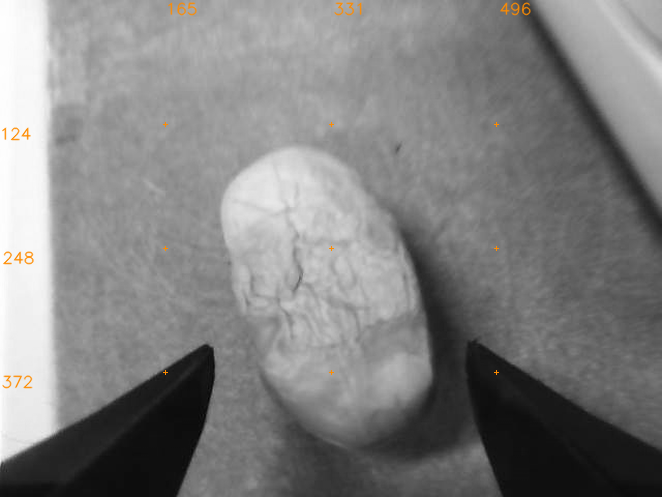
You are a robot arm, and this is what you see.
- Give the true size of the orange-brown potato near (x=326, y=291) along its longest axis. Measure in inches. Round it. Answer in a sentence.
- Along its longest axis, the orange-brown potato near (x=326, y=291) measures 3 in.
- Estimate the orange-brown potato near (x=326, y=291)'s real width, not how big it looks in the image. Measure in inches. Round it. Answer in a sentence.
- The orange-brown potato near (x=326, y=291) is approximately 2 in in width.
